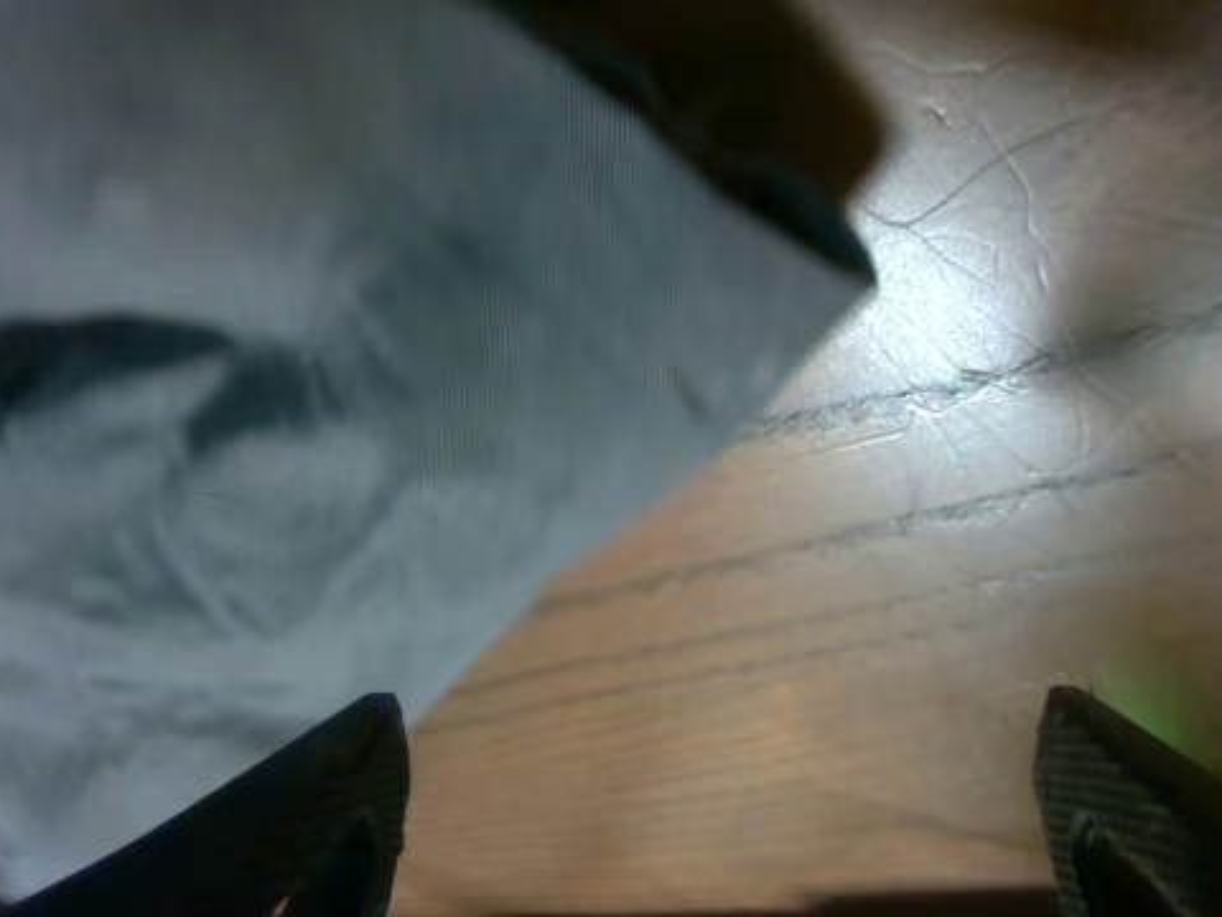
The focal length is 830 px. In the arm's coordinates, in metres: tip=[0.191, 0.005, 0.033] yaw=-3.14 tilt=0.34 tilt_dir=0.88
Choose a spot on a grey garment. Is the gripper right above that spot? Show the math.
Grey garment: pixel (324, 187)
Spot straight below the gripper: (784, 480)
Gap right in the picture ~ -0.065 m
Gap up in the picture ~ 0.045 m
Picture right, in the arm's axes = (cos(yaw), sin(yaw)) = (cos(-3.14), sin(-3.14)) = (-1.000, -0.002)
Picture up, in the arm's axes = (-sin(yaw), cos(yaw)) = (0.002, -1.000)
Move = gap right * picture right + gap up * picture up = -0.065 * (-1.000, -0.002) + 0.045 * (0.002, -1.000) = (0.065, -0.045) m
Target = tip + move = (0.191, 0.005) + (0.065, -0.045) = (0.256, -0.040) m
Length of the move = sqrt(0.065**2 + (-0.045)**2) = 0.079 m
Lined up (within 0.02 m)? 0.079 >= 0.02, so no
